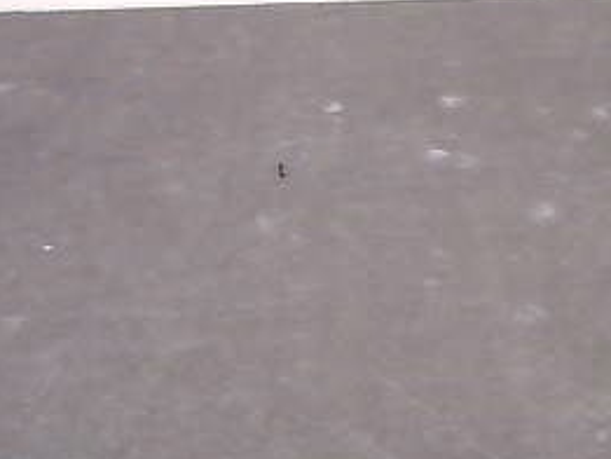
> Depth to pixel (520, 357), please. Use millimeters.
367
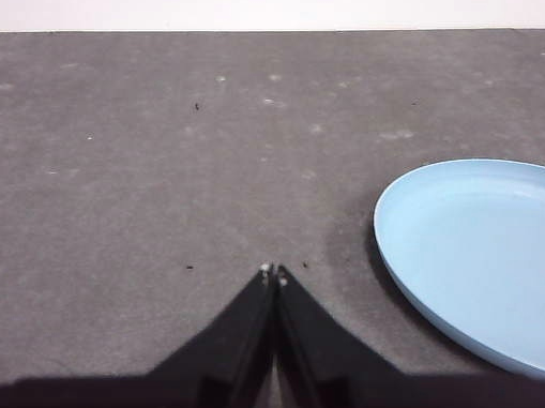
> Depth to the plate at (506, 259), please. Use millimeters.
315
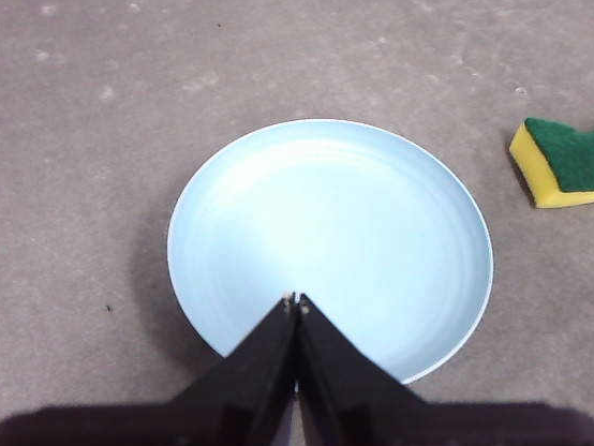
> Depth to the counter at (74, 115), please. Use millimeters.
392
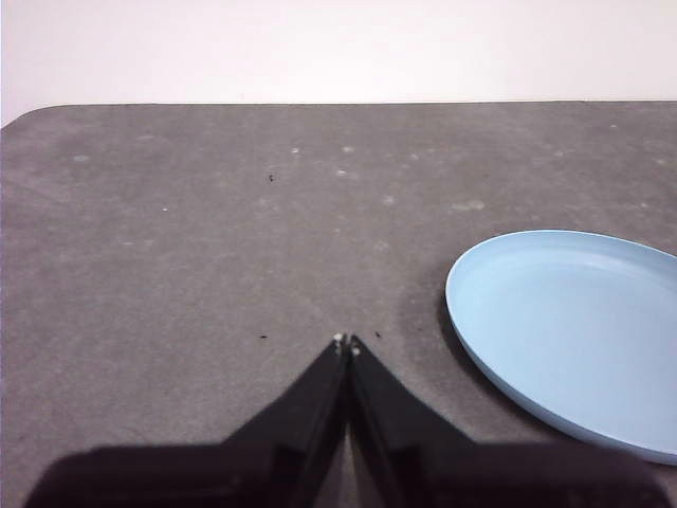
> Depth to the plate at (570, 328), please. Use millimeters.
314
